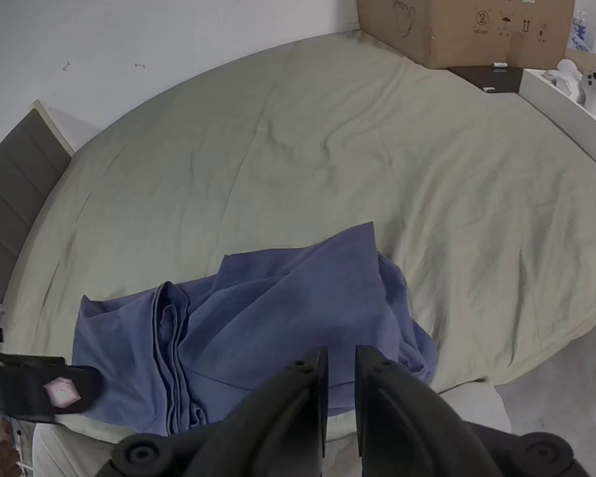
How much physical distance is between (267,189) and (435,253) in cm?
23.0

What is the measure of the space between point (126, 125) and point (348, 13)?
3.205ft

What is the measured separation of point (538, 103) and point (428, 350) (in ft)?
1.78

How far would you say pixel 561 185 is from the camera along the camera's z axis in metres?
0.23

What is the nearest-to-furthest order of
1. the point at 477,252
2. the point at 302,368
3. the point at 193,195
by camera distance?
the point at 302,368, the point at 477,252, the point at 193,195

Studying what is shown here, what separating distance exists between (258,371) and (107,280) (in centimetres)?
32.7

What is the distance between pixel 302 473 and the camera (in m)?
0.06

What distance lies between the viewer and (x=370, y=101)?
43.6 centimetres

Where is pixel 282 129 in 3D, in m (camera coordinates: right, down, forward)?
(-0.031, -0.190, 0.441)

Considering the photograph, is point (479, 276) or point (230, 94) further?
point (230, 94)

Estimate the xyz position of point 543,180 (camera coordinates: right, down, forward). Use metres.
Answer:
(0.328, -0.083, 0.244)

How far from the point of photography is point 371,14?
0.69 metres

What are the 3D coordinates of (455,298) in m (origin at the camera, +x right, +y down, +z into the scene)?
(0.141, 0.055, 0.206)

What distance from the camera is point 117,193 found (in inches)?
19.81

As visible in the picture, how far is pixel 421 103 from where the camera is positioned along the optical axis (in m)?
0.40

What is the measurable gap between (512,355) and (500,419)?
0.06 m

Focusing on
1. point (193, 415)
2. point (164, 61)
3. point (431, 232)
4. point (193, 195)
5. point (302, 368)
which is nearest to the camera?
point (302, 368)

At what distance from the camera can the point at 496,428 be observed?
0.13 meters

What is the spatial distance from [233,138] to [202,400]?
1.395ft

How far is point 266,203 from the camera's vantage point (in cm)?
34.2

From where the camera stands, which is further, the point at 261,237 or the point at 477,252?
the point at 261,237

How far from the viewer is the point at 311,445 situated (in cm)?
7.2
